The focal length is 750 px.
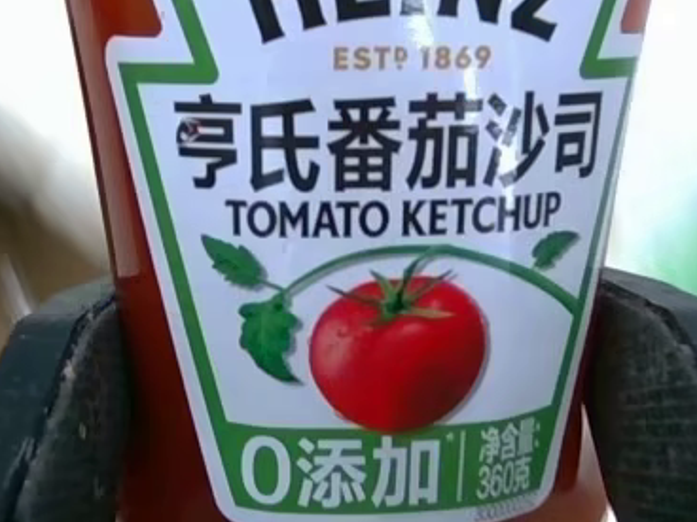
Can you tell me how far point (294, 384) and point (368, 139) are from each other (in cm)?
2.4

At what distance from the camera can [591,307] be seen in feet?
0.270

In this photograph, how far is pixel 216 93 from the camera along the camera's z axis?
0.208 ft

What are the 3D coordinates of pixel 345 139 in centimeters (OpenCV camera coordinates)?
(0.0, -1.1, 6.5)

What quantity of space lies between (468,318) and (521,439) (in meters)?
0.017

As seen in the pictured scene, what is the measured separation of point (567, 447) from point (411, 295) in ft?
0.098

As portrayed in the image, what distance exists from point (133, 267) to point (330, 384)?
2.3 cm

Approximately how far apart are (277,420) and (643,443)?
0.038 m

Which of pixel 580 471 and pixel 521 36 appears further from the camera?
pixel 580 471

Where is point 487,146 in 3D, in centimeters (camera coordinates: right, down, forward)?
(1.2, -1.0, 6.8)

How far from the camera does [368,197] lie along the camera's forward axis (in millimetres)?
67

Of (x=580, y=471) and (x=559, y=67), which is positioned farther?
(x=580, y=471)

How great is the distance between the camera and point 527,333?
76 millimetres

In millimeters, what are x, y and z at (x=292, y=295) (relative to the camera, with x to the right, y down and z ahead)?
(-5, 3, 69)

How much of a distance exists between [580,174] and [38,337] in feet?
0.183

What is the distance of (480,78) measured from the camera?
0.065 m

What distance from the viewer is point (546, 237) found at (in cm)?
7.4

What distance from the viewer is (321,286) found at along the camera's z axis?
0.225ft

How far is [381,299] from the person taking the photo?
0.228ft

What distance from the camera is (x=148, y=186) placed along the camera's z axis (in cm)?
6.8
